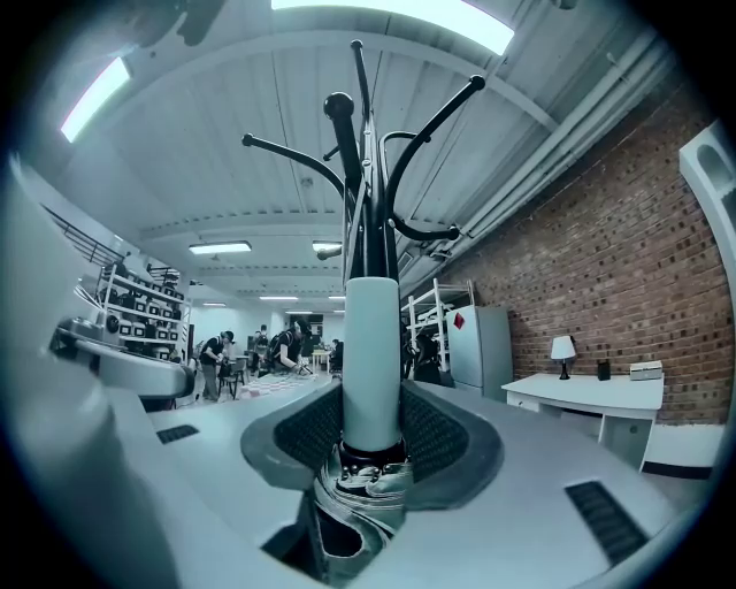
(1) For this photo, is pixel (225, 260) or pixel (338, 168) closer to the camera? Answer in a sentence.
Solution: Comparing how far pixel (225, 260) and pixel (338, 168) are from the camera, the nearer is pixel (338, 168).
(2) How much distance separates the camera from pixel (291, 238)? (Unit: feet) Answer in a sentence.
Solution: Pixel (291, 238) is at a depth of 9.0 feet.
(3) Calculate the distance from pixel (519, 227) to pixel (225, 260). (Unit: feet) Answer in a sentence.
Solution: From pixel (519, 227) to pixel (225, 260) it is 16.1 feet.
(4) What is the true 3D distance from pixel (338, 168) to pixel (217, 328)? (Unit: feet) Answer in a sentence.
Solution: The distance separating pixel (338, 168) and pixel (217, 328) is roughly 16.8 feet.
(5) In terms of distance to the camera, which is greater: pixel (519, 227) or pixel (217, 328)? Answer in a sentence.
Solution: Out of pixel (519, 227) and pixel (217, 328), the one further from the camera is pixel (217, 328).
